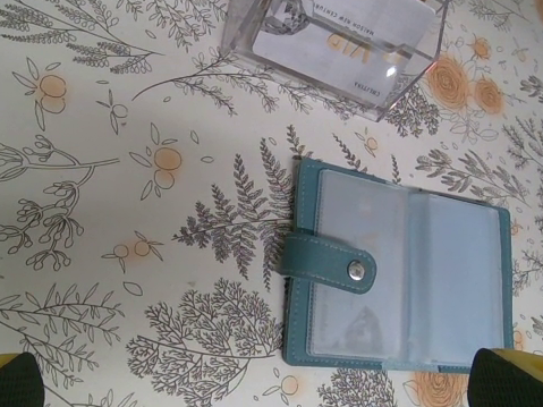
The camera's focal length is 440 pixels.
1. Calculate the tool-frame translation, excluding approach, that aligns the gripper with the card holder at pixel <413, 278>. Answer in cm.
8.9cm right; 6.8cm down
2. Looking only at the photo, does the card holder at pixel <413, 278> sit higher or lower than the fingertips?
Higher
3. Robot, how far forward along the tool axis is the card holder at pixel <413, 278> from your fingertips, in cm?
About 13.3cm
